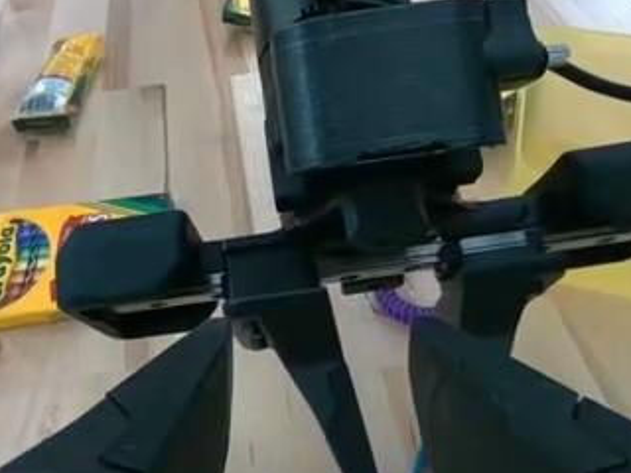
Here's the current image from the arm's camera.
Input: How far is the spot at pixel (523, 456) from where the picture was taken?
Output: 72 mm
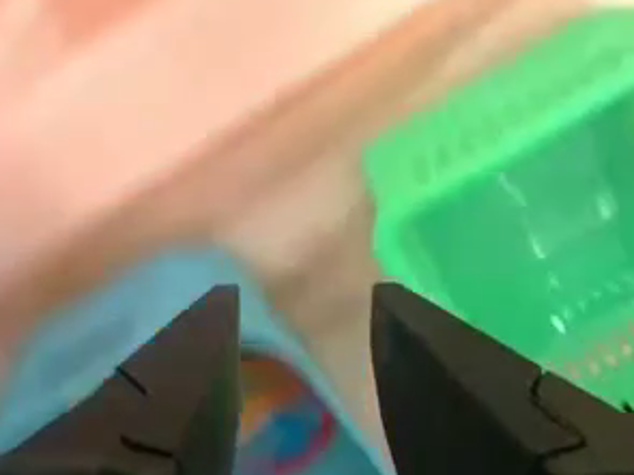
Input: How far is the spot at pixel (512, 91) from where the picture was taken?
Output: 198 mm
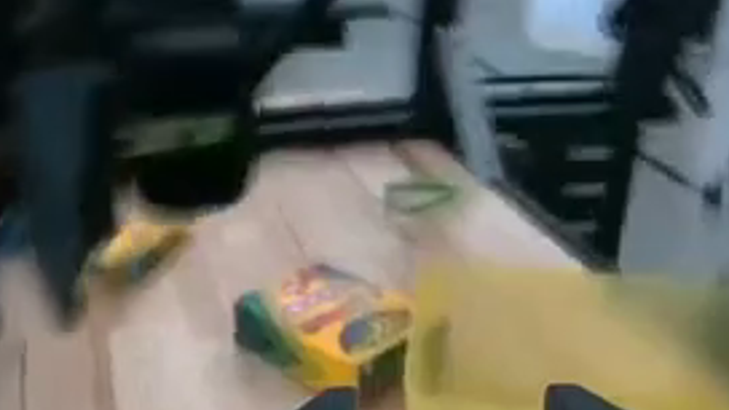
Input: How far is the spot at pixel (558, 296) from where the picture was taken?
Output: 446 mm
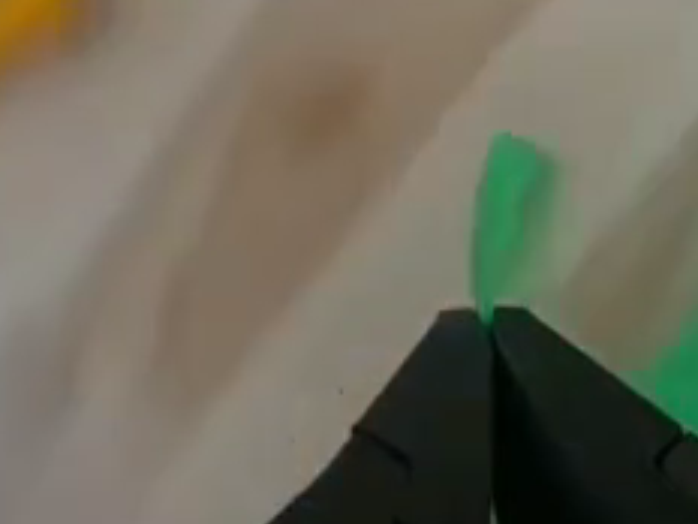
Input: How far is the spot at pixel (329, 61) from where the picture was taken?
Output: 187 mm
